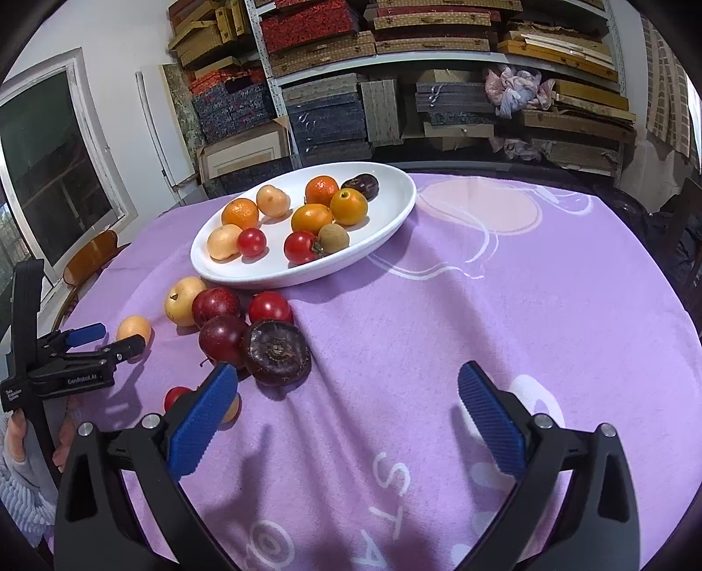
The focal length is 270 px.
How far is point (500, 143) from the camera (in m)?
1.015
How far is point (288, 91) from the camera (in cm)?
112.7
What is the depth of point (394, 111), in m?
1.116
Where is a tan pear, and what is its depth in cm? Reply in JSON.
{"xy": [133, 327], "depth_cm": 20.4}
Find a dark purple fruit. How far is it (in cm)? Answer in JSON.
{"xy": [275, 352], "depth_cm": 15.6}
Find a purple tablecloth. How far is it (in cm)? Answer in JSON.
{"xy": [483, 307], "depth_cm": 16.2}
